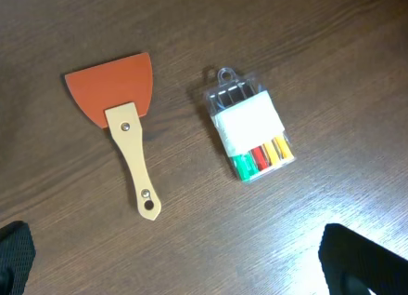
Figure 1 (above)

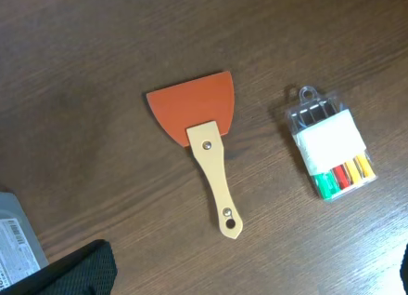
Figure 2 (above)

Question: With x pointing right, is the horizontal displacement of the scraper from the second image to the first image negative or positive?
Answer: negative

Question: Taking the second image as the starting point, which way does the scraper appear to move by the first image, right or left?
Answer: left

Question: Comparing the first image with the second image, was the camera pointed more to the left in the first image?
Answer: no

